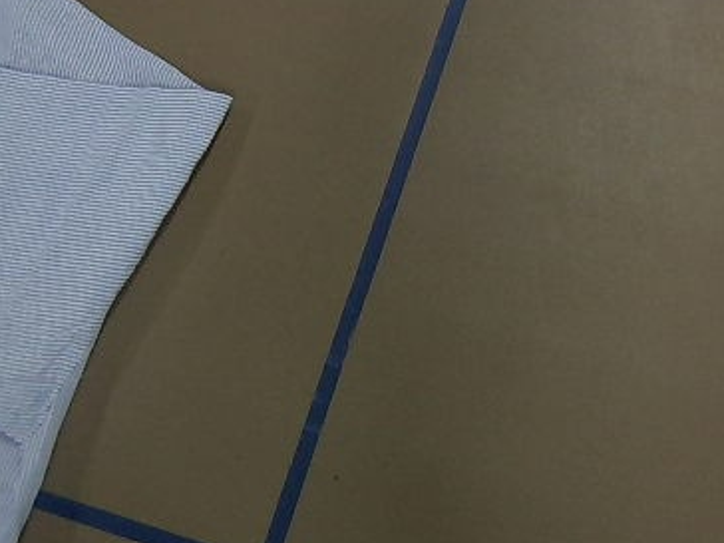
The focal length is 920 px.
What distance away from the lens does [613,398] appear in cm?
49.6

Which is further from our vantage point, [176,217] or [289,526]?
[176,217]

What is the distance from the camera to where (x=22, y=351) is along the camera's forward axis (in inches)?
20.71

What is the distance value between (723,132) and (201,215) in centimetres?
30.7

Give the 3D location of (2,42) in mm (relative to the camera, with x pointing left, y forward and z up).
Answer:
(218, 574, 140)

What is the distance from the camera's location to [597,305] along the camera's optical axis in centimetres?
50.7

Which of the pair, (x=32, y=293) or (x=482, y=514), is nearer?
(x=482, y=514)

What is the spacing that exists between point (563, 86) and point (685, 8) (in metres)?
0.090

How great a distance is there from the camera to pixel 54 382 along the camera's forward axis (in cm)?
51.9

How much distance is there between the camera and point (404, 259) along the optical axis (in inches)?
20.59

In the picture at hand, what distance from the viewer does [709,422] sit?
19.20 inches

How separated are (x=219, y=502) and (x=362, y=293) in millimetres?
135

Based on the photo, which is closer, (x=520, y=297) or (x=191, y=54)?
(x=520, y=297)

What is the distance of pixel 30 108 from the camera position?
1.849ft

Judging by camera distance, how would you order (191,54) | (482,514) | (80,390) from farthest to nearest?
(191,54), (80,390), (482,514)

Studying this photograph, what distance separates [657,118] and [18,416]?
395mm

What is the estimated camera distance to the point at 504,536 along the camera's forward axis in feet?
1.602

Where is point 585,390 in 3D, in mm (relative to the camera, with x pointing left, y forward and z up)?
(-122, 498, -65)

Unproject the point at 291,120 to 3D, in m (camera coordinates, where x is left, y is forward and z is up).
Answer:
(0.042, 0.547, 0.090)

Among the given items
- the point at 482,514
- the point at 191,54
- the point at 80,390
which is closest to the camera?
the point at 482,514

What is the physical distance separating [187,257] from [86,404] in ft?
0.318

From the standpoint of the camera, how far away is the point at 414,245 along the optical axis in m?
0.524

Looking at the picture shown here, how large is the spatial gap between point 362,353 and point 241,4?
0.227 m
